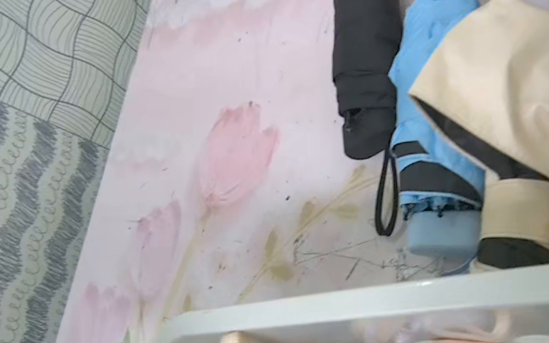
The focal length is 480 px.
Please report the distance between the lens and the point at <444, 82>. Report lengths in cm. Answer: 23.1
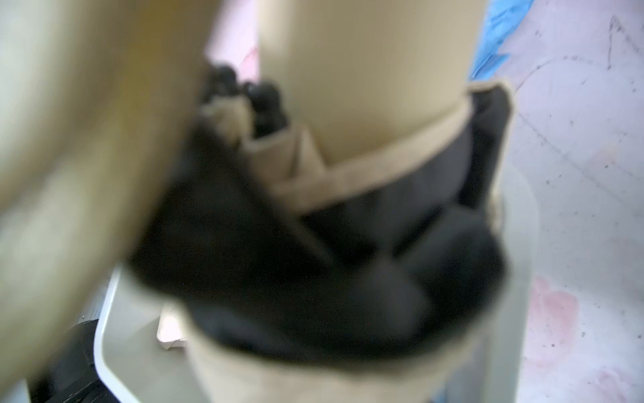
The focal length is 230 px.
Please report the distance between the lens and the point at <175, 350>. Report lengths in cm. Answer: 22.2
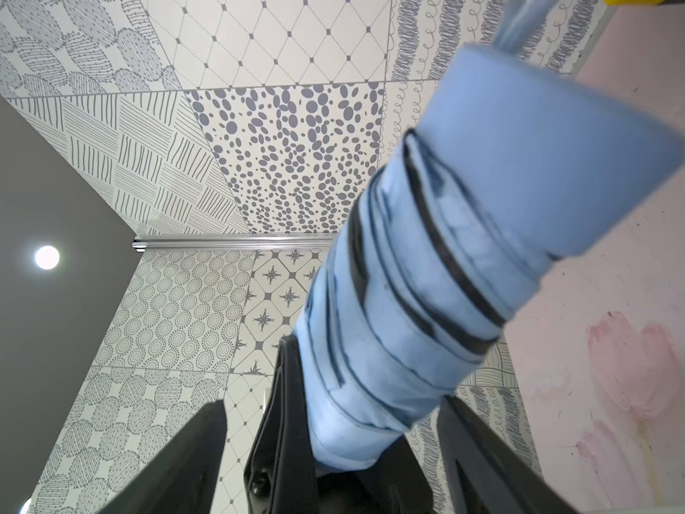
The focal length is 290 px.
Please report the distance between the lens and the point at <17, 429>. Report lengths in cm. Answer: 50.2
